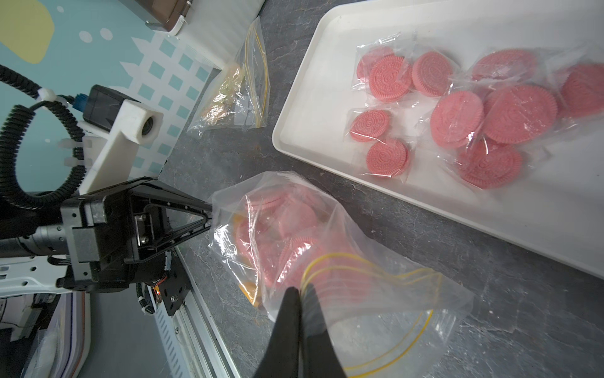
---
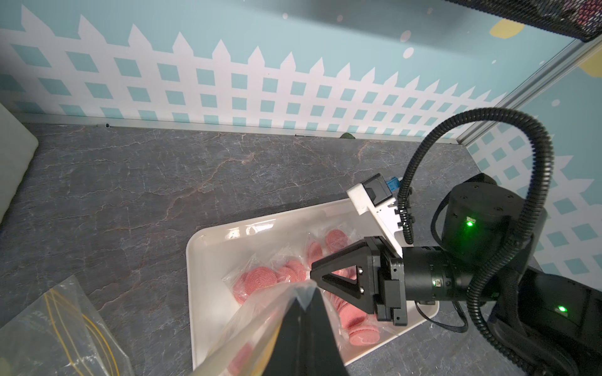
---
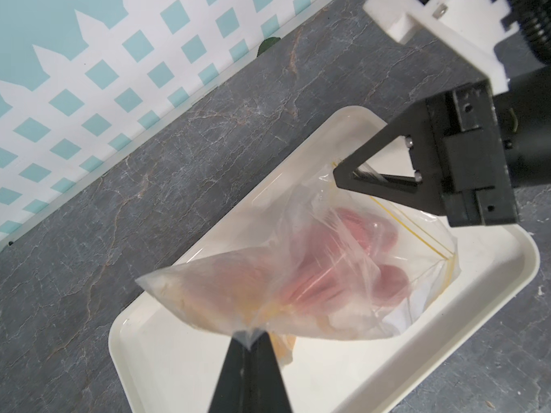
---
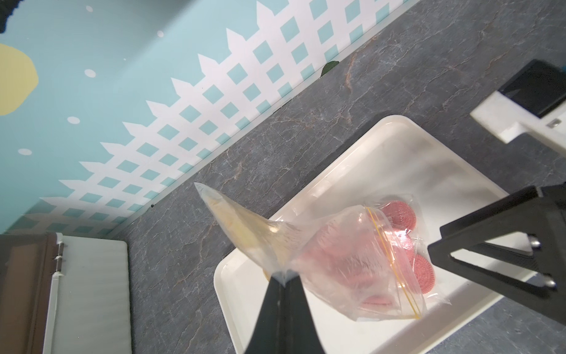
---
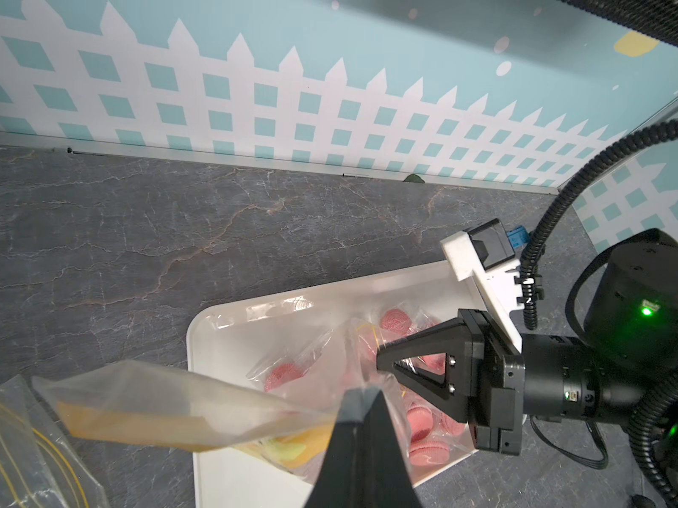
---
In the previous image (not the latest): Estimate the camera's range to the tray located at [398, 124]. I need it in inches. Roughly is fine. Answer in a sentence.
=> The tray located at [398, 124] is at a depth of 12 inches.
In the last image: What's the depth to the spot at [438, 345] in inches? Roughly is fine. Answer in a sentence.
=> The spot at [438, 345] has a depth from the camera of 9 inches.
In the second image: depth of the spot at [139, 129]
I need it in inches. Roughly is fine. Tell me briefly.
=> The scene depth at the spot at [139, 129] is 16 inches.
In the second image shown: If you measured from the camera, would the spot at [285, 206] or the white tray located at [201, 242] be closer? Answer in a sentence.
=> Between the spot at [285, 206] and the white tray located at [201, 242], the one closer to the camera is the white tray located at [201, 242].
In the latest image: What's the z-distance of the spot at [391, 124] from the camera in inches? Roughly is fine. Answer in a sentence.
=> Relative to the camera, the spot at [391, 124] sits at a depth of 18 inches.
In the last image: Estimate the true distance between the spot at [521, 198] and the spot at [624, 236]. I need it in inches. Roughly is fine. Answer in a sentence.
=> The vector from the spot at [521, 198] to the spot at [624, 236] has a length of 9 inches.
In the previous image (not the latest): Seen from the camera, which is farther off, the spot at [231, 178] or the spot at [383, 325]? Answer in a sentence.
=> For the spot at [231, 178] versus the spot at [383, 325], the deeper object is the spot at [231, 178].
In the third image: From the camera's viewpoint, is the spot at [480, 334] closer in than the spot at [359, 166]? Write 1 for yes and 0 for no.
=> 0
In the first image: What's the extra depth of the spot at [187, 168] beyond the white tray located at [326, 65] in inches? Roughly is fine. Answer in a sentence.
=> Behind the white tray located at [326, 65], at a greater camera distance, sits the spot at [187, 168], by 7 inches.
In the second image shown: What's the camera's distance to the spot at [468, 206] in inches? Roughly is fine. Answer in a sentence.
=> From the lens, the spot at [468, 206] is about 7 inches away.
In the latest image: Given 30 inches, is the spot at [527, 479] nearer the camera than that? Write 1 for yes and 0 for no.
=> 1
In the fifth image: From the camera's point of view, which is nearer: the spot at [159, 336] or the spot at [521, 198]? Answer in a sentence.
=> Measured from the camera, the closer of the spot at [159, 336] and the spot at [521, 198] is the spot at [159, 336].
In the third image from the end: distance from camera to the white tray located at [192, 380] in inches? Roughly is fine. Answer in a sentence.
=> Looking through the camera, the white tray located at [192, 380] is about 12 inches away.
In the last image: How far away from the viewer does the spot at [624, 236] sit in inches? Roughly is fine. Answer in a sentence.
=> In camera coordinates, the spot at [624, 236] has a depth of 22 inches.
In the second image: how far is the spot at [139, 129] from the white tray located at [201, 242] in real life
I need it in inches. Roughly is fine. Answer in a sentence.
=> Measured point to point, the white tray located at [201, 242] and the spot at [139, 129] are 10 inches apart.
